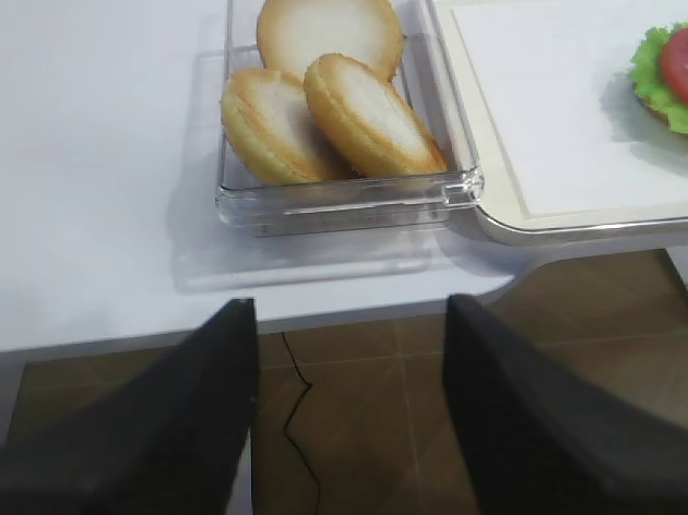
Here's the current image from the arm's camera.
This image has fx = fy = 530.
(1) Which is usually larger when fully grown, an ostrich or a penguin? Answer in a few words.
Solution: An ostrich is larger.
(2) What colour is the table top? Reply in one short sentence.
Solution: The table top is white.
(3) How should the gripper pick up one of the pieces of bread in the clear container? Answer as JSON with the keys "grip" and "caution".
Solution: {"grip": "Close the fingers gently on opposite sides of one piece and lift it straight up.", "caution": "Avoid squashing the bread or knocking the container walls."}
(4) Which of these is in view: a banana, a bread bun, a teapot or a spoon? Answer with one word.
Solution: Bun
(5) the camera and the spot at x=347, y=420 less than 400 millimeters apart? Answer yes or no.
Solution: No.
